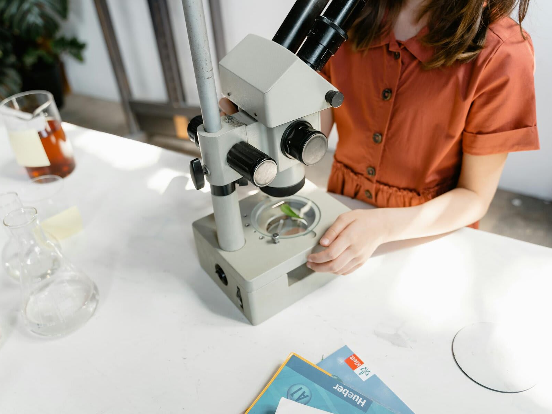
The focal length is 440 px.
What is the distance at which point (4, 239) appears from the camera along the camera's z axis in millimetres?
889

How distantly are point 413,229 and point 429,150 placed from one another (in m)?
0.23

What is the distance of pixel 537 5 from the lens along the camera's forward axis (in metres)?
1.45

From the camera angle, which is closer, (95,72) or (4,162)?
(4,162)

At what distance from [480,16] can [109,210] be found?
805 mm

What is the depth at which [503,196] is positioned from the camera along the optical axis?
1947 mm

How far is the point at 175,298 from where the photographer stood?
2.37ft

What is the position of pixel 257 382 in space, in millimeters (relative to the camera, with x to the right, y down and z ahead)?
(-25, 239, 595)

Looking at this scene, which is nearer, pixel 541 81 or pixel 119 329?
pixel 119 329

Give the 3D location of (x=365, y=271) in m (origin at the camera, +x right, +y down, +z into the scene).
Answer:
(0.15, 0.11, 0.75)

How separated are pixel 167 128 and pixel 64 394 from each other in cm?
218

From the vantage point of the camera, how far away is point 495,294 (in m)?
0.69

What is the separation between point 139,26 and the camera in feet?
8.15

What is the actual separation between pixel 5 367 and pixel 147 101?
212cm

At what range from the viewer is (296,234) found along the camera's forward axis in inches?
27.3

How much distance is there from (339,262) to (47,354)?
18.3 inches

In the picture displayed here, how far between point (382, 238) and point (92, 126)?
8.34 ft

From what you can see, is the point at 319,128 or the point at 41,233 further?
the point at 41,233

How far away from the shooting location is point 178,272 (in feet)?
2.54

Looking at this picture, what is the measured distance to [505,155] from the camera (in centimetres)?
85

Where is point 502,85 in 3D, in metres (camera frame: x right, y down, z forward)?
(0.40, -0.21, 0.78)

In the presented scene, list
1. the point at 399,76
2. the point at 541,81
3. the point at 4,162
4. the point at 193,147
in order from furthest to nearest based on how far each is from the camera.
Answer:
1. the point at 193,147
2. the point at 541,81
3. the point at 4,162
4. the point at 399,76

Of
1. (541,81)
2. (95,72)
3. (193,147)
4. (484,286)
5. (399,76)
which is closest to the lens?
(484,286)
